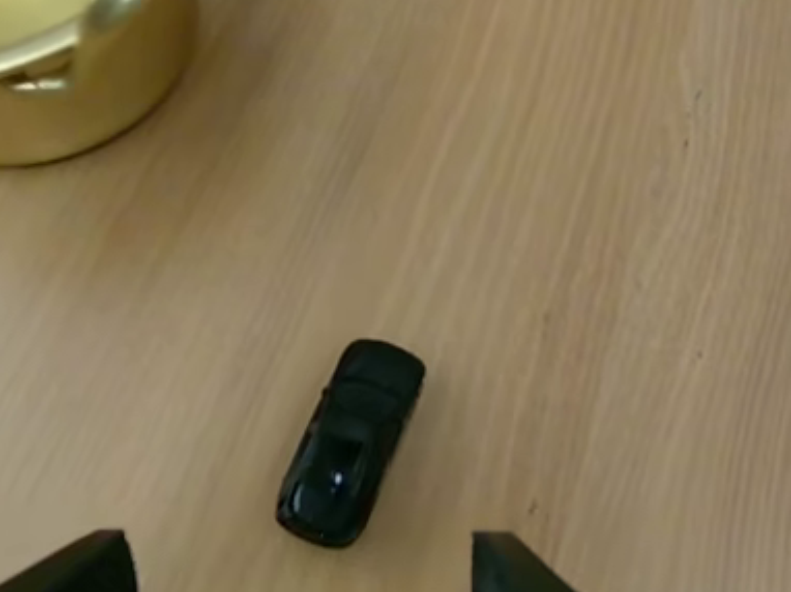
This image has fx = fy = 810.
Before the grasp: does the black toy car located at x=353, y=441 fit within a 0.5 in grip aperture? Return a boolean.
False
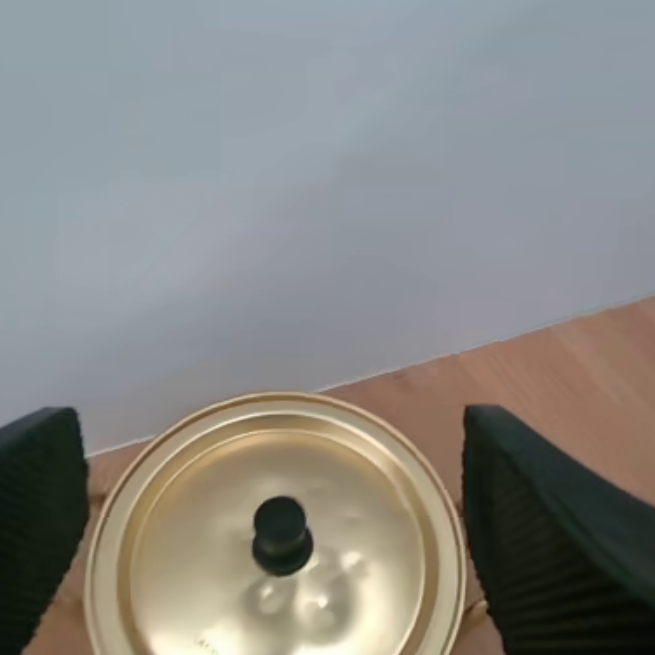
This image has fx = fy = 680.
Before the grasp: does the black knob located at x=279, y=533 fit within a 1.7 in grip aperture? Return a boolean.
True
